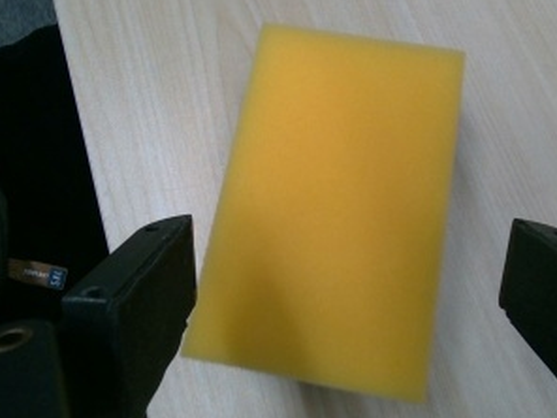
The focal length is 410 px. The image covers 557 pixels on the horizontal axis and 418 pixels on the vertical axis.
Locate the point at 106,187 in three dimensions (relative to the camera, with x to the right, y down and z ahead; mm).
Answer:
(-68, -9, 168)

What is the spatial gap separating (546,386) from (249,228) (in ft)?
0.383

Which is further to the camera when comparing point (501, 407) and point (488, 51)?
point (488, 51)

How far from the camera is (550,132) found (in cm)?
15.3

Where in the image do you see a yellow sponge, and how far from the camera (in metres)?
[337,198], 0.123 metres

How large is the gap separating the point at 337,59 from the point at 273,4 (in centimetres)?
6.5

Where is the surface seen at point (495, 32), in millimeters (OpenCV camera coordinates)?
(92, -74, 165)

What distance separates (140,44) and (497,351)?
7.41 inches

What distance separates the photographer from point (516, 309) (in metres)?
0.086

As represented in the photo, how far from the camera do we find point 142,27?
0.182 meters

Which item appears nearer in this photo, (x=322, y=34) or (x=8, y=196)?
(x=322, y=34)

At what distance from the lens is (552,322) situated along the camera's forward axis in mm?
75

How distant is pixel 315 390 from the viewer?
14.4cm

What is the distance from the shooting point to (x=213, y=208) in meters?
0.161

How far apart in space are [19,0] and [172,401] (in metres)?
1.091

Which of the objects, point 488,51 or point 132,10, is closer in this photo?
point 488,51

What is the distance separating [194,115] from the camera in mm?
171

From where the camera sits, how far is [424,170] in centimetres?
12.3
